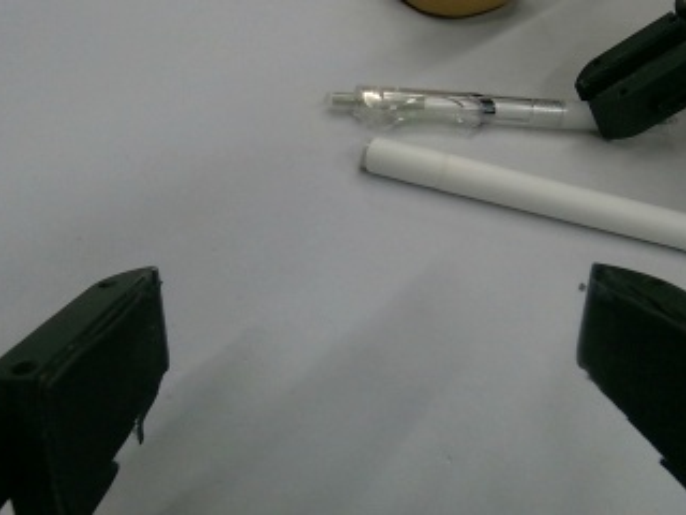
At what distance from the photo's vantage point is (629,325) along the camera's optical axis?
78 mm

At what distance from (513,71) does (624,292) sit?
0.17m

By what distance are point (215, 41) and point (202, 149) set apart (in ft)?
0.21

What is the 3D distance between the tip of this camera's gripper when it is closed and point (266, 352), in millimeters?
34

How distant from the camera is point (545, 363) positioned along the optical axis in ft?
0.45

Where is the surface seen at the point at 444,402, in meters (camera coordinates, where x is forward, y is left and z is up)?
(0.126, -0.027, -0.039)

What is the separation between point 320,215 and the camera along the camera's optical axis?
0.15 metres

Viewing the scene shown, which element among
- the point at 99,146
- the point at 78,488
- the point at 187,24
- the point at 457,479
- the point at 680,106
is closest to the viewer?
the point at 78,488

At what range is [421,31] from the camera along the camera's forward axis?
226 millimetres

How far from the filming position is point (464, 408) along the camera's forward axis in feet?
0.41

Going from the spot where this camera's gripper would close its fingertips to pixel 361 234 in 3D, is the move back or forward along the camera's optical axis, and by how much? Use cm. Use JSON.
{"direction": "forward", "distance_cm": 3.9}

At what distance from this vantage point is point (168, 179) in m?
0.15

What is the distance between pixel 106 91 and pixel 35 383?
0.15 metres

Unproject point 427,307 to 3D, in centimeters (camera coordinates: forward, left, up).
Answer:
(14.2, -2.5, -1.5)

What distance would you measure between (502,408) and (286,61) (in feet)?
0.52

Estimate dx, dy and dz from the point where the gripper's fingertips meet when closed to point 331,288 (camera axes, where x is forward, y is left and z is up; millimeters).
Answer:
(27, 9, -2)

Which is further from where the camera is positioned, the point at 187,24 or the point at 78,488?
the point at 187,24

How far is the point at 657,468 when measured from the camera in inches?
4.91

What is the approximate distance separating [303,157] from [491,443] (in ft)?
0.36

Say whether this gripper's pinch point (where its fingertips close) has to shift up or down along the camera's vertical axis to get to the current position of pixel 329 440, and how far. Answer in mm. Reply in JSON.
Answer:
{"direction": "down", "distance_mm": 38}

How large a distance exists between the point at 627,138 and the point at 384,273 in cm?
13.3

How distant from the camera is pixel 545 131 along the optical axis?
0.20 m

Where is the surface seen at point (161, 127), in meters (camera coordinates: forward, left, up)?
(0.167, 0.066, 0.047)

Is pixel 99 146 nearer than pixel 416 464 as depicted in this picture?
No

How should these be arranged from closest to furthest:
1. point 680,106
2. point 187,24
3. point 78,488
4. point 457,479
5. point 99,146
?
point 78,488 < point 457,479 < point 99,146 < point 680,106 < point 187,24

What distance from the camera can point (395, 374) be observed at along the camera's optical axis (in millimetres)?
128

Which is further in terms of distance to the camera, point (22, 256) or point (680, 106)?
point (680, 106)
